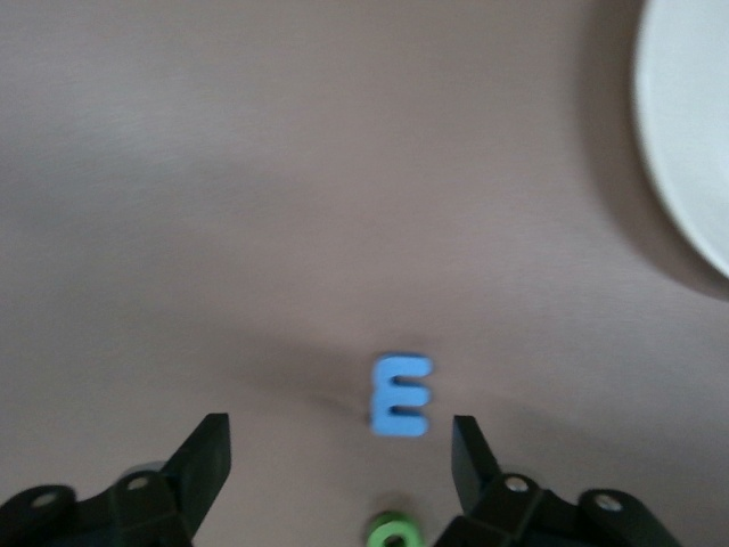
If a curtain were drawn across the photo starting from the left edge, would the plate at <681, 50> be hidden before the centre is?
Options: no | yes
no
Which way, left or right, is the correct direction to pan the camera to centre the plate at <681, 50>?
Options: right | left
right
